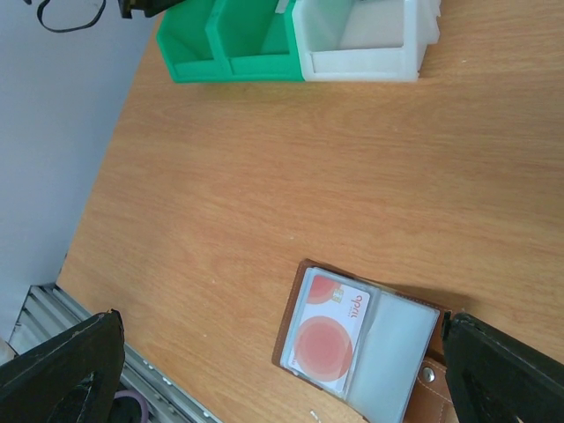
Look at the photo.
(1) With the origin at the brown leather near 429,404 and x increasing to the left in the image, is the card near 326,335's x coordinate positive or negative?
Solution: positive
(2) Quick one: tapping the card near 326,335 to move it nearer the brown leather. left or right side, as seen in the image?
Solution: left
